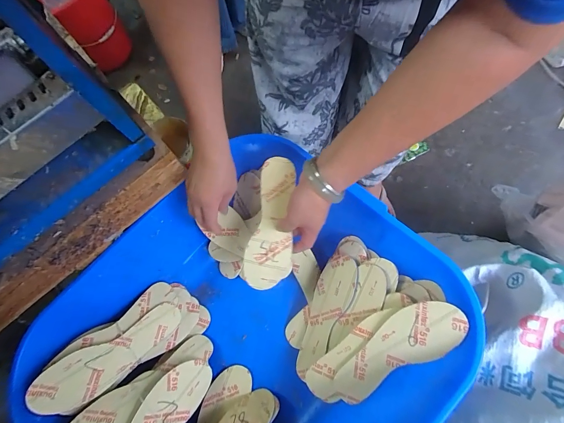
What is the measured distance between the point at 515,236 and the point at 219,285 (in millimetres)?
717

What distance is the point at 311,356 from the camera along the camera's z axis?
0.517m

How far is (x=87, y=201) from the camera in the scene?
0.427m

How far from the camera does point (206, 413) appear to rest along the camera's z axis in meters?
0.541

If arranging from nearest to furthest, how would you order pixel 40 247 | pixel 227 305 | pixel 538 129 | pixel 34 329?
pixel 40 247
pixel 34 329
pixel 227 305
pixel 538 129

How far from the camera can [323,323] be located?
0.519 m

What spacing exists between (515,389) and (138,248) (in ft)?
2.110

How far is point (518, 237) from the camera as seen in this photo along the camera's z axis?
27.60 inches

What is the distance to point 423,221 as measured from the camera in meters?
1.023

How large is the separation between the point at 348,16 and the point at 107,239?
518 millimetres

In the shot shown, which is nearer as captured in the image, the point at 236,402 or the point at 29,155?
the point at 29,155

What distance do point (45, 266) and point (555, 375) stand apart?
74.7cm

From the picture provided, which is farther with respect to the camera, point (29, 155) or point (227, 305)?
point (227, 305)

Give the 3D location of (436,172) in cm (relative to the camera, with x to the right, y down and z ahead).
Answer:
(58.6, -14.8, 112.1)

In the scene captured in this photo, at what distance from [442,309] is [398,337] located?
7.5 centimetres

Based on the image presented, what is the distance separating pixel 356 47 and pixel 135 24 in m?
1.508

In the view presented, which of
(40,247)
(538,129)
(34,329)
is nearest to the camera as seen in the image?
(40,247)

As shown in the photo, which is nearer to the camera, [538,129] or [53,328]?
[53,328]

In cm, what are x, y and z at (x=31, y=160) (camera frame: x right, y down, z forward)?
(-29.2, -6.0, 34.6)

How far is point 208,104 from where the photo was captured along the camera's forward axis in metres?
0.386

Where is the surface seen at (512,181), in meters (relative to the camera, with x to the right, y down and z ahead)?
(0.792, -0.103, 1.017)

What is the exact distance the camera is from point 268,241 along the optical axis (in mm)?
474

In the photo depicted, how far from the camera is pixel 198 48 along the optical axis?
1.161ft
